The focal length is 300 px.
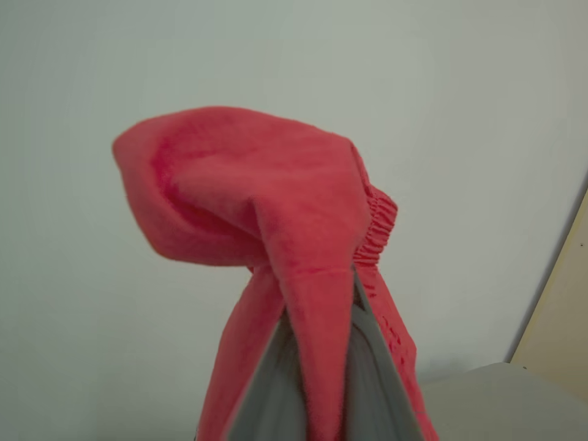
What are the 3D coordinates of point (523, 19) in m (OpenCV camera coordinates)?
(0.402, -0.357, 0.484)

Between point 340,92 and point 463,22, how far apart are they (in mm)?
243

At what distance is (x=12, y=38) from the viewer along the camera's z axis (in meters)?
0.274

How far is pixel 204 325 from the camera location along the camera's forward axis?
41.3 centimetres

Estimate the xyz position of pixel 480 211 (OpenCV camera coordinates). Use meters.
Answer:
(0.391, -0.022, 0.585)

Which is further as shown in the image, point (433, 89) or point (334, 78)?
point (433, 89)

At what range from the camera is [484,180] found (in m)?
0.563

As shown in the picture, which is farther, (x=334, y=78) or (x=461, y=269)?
(x=461, y=269)

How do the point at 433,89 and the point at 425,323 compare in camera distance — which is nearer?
the point at 433,89

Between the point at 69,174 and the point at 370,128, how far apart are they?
361 millimetres

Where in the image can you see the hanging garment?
(259, 190)

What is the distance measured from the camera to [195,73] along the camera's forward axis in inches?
13.15

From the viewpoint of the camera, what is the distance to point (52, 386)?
0.357 meters

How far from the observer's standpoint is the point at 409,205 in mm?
500

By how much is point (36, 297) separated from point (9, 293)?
0.023 metres

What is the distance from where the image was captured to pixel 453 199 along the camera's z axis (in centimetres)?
54.0

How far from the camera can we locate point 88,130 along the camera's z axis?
31.2 centimetres

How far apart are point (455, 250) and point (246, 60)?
51.4 centimetres
